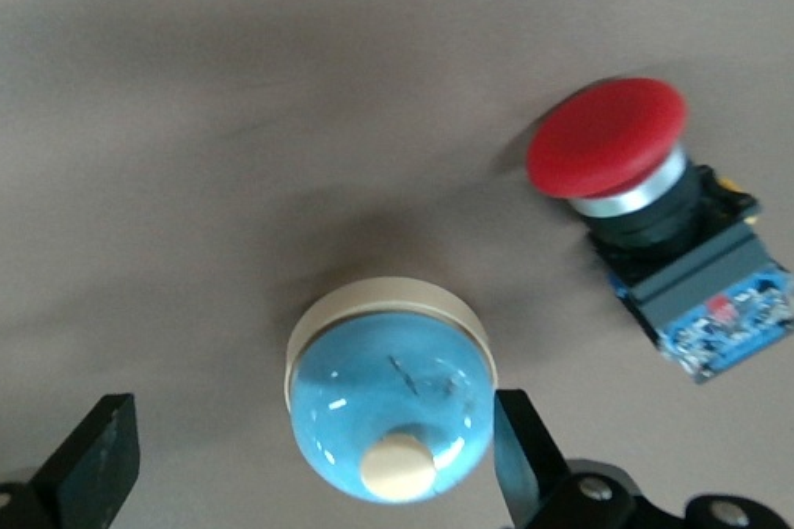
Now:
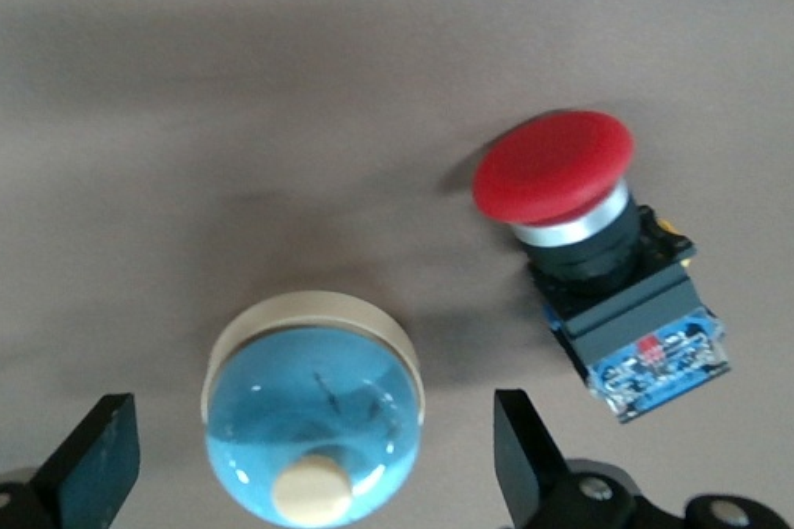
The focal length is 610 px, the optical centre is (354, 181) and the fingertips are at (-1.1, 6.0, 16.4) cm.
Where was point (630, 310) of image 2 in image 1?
[696, 272]
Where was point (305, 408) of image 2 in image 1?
[383, 390]
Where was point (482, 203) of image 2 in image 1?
[537, 179]
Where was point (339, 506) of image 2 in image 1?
[424, 479]
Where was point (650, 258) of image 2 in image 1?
[713, 218]
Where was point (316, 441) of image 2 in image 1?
[396, 421]
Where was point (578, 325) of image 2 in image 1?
[644, 291]
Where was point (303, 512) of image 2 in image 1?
[390, 487]
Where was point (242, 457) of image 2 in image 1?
[327, 439]
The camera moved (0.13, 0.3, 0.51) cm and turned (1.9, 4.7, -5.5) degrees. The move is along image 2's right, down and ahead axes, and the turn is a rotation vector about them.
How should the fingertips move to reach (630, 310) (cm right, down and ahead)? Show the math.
In image 1: (696, 272)
Lens distortion: small
Corrected for the turn = (696, 272) rotated by (-1.9, -4.7, 5.5) degrees = (624, 318)
Parallax in y = 318 - 310 = 8 px, too small to triangulate
Depth ≈ 14.8 cm
Right of the camera = (x - centre x) * depth / focal length = (630 - 354) * 14.8 / 610 = 6.7 cm
Down from the camera = (y - centre y) * depth / focal length = (310 - 181) * 14.8 / 610 = 3.1 cm
From the fingertips = (right, down, depth) - fingertips = (6.7, 3.1, 14.8) - (-1.1, 6.0, 16.4) = (7.8, -2.9, -1.6) cm
Between the fingers? no
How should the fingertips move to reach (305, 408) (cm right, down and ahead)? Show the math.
In image 1: (383, 390)
Lens distortion: small
Corrected for the turn = (383, 390) rotated by (-1.9, -4.7, 5.5) degrees = (312, 412)
Parallax in x = 312 - 305 = 7 px, too small to triangulate
Depth ≈ 15.1 cm
Right of the camera = (x - centre x) * depth / focal length = (305 - 354) * 15.1 / 610 = -1.2 cm
Down from the camera = (y - centre y) * depth / focal length = (408 - 181) * 15.1 / 610 = 5.6 cm
From the fingertips = (right, down, depth) - fingertips = (-1.2, 5.6, 15.1) - (-1.1, 6.0, 16.4) = (-0.1, -0.4, -1.3) cm
Between the fingers? yes
